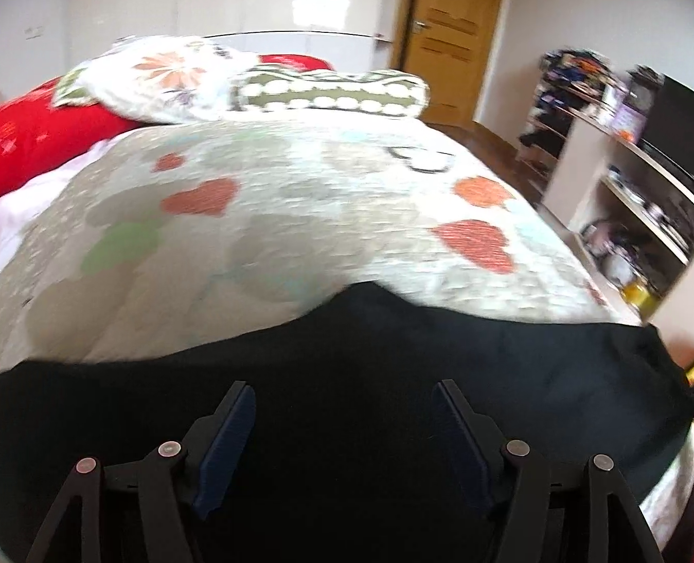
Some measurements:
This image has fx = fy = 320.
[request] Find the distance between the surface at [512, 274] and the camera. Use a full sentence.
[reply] The distance between the lens and the surface at [512, 274] is 27.6 cm.
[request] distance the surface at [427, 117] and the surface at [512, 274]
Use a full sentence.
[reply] Measured in 3D, the distance from the surface at [427, 117] to the surface at [512, 274] is 297.6 cm.
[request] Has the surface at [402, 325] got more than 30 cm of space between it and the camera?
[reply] No
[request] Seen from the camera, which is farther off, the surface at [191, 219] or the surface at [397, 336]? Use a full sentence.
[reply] From the camera's viewpoint, the farther of the surface at [191, 219] and the surface at [397, 336] is the surface at [191, 219].
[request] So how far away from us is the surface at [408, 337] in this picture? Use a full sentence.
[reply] Along the camera's viewing axis, the surface at [408, 337] is 19.7 cm out.
